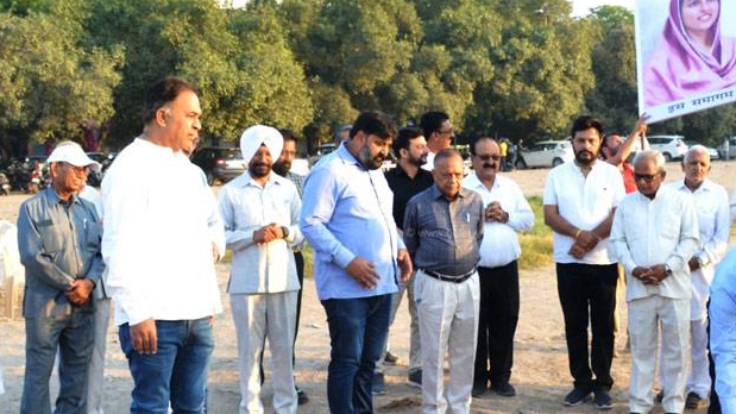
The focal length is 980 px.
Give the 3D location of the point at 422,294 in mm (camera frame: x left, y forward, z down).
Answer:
(-348, 6154, 550)

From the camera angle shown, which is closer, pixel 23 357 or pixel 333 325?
pixel 333 325

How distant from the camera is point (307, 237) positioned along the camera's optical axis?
18.2 feet

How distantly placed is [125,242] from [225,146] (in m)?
30.6

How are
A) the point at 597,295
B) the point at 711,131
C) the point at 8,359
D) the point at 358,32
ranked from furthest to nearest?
1. the point at 711,131
2. the point at 358,32
3. the point at 8,359
4. the point at 597,295

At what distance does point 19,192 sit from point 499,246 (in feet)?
88.5

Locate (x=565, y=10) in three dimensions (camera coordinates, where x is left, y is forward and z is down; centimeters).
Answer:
(-896, 4384, -893)

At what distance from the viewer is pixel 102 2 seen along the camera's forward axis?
3356 cm

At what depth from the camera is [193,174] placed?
4.52 metres

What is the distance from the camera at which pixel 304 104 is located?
3458cm

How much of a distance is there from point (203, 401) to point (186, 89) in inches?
56.3

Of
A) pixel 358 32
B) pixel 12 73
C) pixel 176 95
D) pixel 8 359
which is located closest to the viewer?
pixel 176 95

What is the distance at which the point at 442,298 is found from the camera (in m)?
6.08

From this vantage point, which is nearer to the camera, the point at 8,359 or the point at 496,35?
the point at 8,359

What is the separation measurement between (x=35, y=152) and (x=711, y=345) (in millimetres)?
42625

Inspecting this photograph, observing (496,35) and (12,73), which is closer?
(12,73)

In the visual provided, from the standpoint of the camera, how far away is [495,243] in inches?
271

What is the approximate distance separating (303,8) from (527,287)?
26663 millimetres

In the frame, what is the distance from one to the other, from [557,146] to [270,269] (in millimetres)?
35267

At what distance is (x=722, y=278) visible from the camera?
14.5ft

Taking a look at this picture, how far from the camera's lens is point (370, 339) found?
5.69 meters

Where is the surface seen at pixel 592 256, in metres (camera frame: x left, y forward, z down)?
(-1.56, 6.69, 0.34)

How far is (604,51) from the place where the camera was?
152 feet
